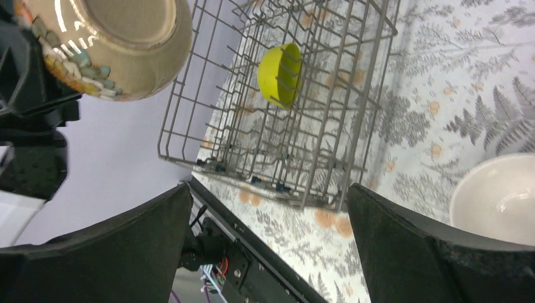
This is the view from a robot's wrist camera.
- the yellow-green bowl @ 279,67 or the rack @ 288,154 in front: yellow-green bowl
- the yellow-green bowl @ 279,67 breadth (cm): 7.4
